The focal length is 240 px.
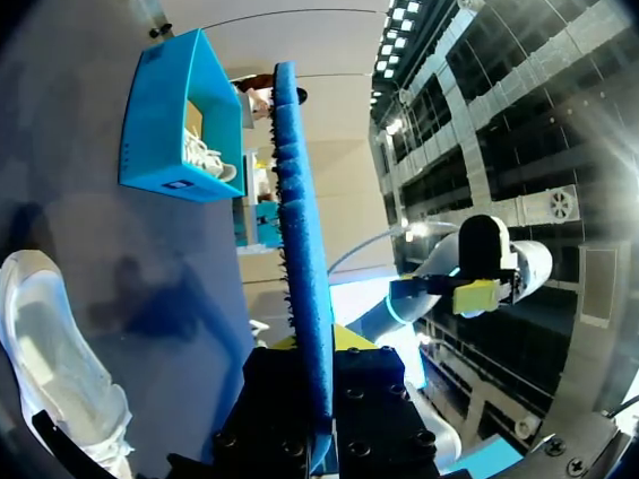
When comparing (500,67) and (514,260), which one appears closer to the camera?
(514,260)

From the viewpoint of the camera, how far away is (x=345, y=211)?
248.9 cm

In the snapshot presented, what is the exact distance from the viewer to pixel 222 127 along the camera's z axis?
63.6 centimetres

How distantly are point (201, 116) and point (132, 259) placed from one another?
1.715 feet

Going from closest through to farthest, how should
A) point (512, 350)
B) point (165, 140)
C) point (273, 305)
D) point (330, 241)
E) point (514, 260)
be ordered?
1. point (514, 260)
2. point (165, 140)
3. point (273, 305)
4. point (330, 241)
5. point (512, 350)

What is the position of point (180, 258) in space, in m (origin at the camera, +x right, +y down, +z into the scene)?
(-0.330, 0.046, 0.498)

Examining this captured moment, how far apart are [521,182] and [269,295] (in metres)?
4.503

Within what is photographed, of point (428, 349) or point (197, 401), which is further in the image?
point (428, 349)

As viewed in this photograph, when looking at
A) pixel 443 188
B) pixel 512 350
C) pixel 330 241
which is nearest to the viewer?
pixel 330 241

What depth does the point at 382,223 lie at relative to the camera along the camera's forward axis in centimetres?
245.2

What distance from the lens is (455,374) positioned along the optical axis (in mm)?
5169

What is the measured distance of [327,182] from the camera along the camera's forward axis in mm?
2540

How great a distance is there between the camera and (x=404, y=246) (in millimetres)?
6637

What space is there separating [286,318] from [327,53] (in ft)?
8.134

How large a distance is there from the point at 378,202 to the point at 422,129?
4.310 metres

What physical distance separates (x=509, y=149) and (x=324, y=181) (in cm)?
368.5

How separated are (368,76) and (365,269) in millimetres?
1994

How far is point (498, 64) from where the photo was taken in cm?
257.9

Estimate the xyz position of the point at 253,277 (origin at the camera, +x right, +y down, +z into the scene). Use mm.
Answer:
(-654, 379, 2307)

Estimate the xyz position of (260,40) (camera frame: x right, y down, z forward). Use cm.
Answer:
(-51.7, -168.0, 145.4)

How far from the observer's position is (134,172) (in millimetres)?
288

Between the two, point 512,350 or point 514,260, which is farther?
point 512,350

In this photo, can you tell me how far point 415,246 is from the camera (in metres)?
6.089
